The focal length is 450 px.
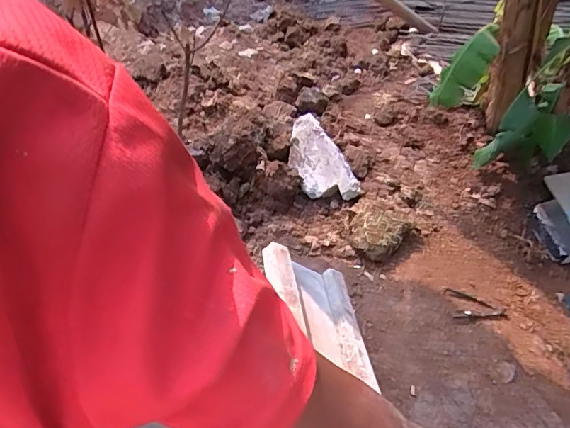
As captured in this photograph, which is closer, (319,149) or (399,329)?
(399,329)

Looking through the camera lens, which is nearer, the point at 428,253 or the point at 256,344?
the point at 256,344

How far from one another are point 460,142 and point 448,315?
2.979 ft

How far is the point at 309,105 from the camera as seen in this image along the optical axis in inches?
82.83

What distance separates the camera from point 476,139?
2039 mm

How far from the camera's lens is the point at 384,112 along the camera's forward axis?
2.18 metres

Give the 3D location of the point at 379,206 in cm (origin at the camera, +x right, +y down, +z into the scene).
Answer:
(36.2, -2.9, 171.7)

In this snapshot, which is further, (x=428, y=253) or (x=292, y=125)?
(x=292, y=125)

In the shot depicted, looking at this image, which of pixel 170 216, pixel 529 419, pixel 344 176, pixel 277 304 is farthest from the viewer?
pixel 344 176

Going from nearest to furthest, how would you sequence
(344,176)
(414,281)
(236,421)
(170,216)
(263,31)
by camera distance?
(170,216)
(236,421)
(414,281)
(344,176)
(263,31)

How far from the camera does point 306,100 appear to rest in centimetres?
213.7

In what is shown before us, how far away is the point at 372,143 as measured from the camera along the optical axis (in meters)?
2.04

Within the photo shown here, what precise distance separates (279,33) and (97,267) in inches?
106.51

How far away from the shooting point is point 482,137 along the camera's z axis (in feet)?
6.64

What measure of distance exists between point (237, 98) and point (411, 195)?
920 millimetres

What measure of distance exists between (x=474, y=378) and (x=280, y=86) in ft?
4.94

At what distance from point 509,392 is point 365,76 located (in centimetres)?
178.8

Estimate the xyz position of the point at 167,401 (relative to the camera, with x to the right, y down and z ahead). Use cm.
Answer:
(-5.0, 7.9, 19.5)

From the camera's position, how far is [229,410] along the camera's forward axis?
221mm

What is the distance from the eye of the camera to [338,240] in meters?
1.72

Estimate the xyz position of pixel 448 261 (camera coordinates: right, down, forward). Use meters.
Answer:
(0.615, 0.179, 1.684)

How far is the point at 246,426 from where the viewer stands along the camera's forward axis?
0.23 metres

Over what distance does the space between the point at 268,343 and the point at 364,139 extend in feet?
6.19
